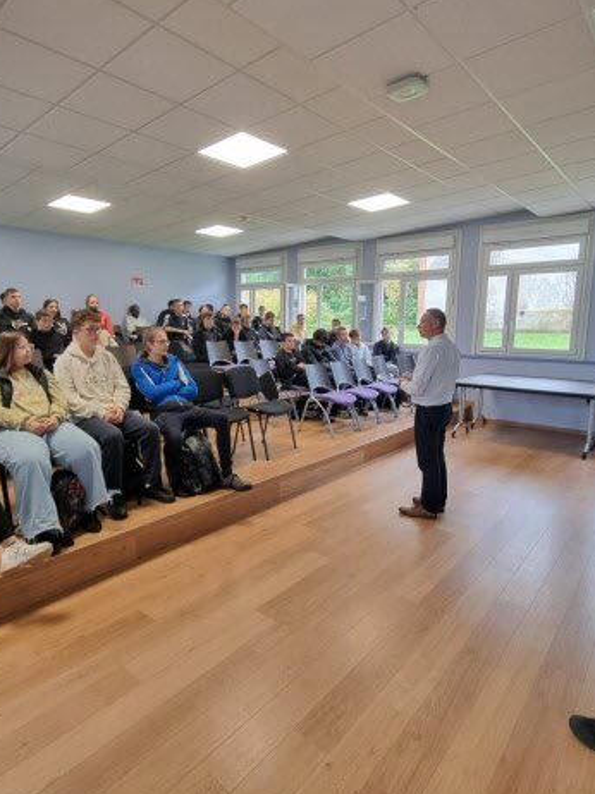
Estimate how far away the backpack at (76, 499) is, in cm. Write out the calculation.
Edges: (60, 468), (87, 533)
Actual size ≈ 36.5 cm
Apparent size = √((87 − 60)² + (533 − 468)²) = 70 px
Focal length ≈ 470 px
Distance from the camera = focal length × actual size ÷ apparent size = 470 × 36.5 ÷ 70 = 245.1 cm
